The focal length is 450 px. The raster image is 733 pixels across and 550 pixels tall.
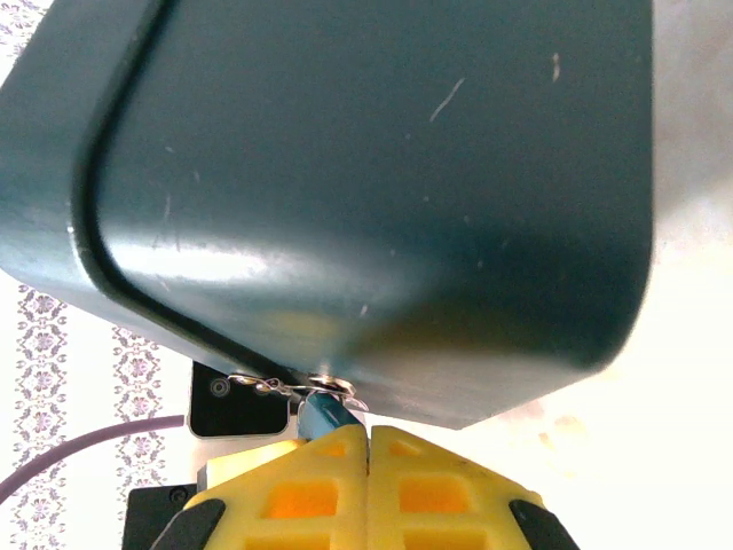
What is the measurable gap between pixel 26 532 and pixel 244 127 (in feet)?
2.656

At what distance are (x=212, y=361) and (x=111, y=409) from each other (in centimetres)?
70.9

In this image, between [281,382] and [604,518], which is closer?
[281,382]

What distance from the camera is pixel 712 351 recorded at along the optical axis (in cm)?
12.2

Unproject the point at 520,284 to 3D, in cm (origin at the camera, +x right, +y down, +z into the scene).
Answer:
(1.6, 0.1, 4.8)

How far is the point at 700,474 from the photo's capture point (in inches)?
5.13

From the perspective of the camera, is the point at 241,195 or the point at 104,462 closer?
the point at 241,195

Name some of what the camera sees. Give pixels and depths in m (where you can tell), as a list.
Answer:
- pale table (687, 379): 0.131 m
- small silver disc (333, 382)
- key (322, 408): 0.109 m
- dark teal box (367, 195): 0.047 m

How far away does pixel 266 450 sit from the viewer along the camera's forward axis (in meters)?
0.113

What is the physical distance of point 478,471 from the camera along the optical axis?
2.81 inches

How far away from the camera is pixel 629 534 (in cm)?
16.2

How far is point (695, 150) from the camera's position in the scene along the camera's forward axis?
0.393 feet

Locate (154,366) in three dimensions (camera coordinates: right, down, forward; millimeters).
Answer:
(-336, 136, 707)

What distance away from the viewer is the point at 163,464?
66.8 centimetres

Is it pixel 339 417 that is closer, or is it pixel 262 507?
pixel 262 507

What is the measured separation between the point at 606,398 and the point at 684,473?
34 millimetres

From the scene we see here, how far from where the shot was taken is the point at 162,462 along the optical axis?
26.29 inches
